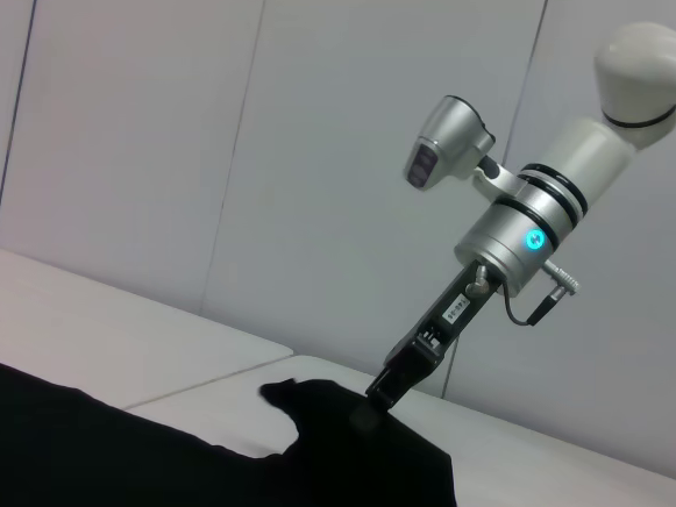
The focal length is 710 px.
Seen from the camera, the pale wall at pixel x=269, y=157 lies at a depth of 97cm.
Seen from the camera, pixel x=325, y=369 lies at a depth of 88cm.
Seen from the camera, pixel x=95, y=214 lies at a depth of 106cm.
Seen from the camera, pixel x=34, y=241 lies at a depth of 109cm.
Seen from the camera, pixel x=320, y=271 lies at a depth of 95cm.
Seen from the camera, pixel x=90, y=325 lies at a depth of 83cm.
